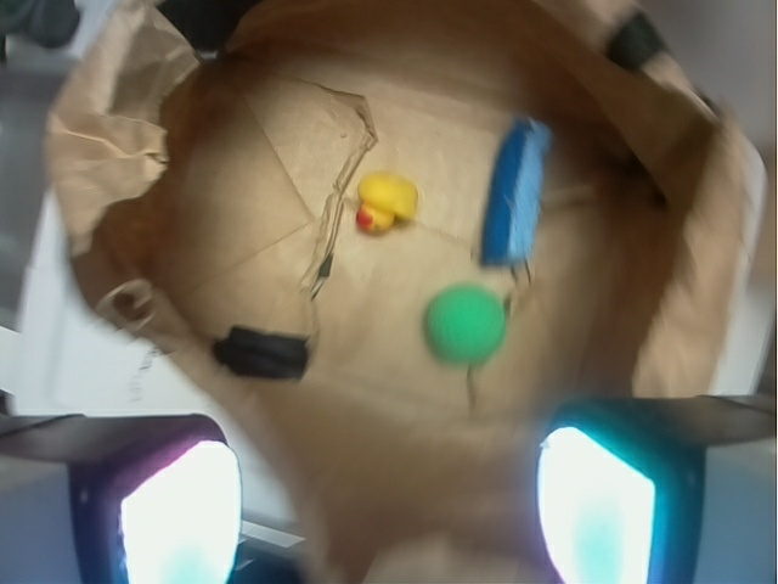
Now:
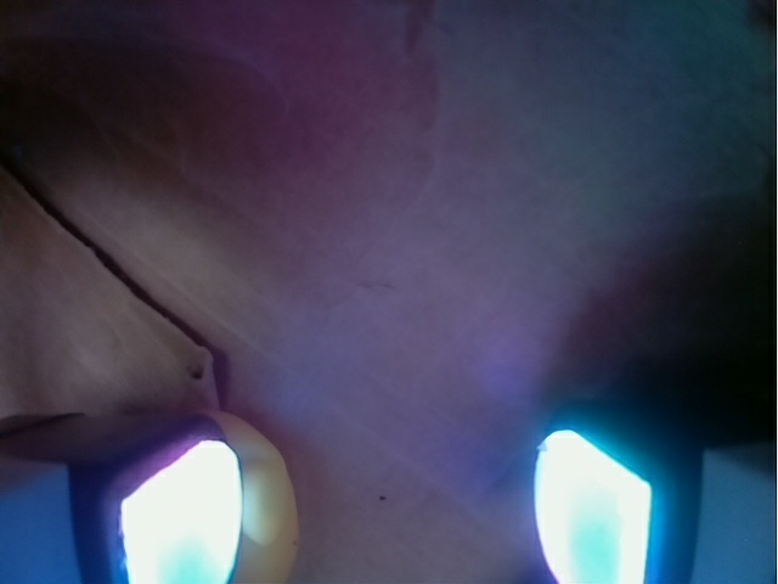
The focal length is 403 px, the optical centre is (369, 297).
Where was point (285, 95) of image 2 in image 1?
[350, 48]
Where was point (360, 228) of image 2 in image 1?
[375, 68]
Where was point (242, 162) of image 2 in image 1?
[346, 66]
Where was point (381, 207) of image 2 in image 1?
[378, 61]
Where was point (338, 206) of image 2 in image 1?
[369, 66]
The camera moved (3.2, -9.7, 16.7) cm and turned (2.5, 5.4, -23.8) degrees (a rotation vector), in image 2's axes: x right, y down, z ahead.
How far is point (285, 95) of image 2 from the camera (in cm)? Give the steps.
Same point in image 1: (350, 48)
Lens distortion: too large to triangulate
Estimated depth ~ 4.3 cm
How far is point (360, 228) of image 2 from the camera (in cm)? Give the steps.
Same point in image 1: (375, 68)
Lens distortion: small
With the camera's turn undone = (375, 68) rotated by (-2.5, -5.4, 23.8) degrees = (424, 105)
Disparity in y = 105 - 228 = -123 px
Pixels from centre = 105 - 297 = -192 px
Depth = (focal length * move down - pixels from centre * move ahead) / disparity = (403 * (-9.7) - (-192) * 16.7) / (-123) = (-3909.1 - (-3206.4)) / (-123) = -702.7 / (-123) = 5.7 cm
